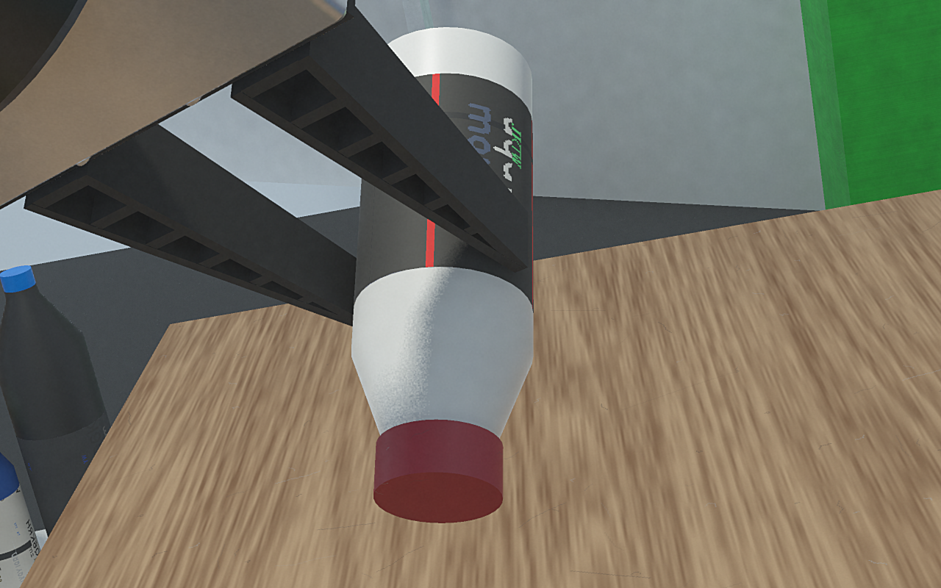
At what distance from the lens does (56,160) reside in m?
0.33

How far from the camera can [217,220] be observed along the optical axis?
367mm

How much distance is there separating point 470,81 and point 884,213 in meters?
0.74

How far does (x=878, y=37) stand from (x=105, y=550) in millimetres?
2393

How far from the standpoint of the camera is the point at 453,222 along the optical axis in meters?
0.36

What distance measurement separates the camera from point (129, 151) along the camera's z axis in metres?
0.35

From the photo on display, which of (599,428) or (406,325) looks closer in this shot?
(406,325)

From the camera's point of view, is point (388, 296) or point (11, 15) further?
point (388, 296)

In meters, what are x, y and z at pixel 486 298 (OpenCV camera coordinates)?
(0.004, 0.001, 0.369)

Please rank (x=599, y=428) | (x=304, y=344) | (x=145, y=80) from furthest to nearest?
(x=304, y=344), (x=599, y=428), (x=145, y=80)

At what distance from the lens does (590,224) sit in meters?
4.03

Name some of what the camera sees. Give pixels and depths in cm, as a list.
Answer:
- bottle [447,299]: 36.6 cm

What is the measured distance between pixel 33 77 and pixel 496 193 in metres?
0.12

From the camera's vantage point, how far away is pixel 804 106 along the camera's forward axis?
3.71m

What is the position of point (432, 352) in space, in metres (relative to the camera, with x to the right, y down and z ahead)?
(-0.009, 0.013, 0.362)

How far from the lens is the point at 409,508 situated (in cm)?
36.9

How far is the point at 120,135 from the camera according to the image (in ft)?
1.05

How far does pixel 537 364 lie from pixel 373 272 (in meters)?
0.58
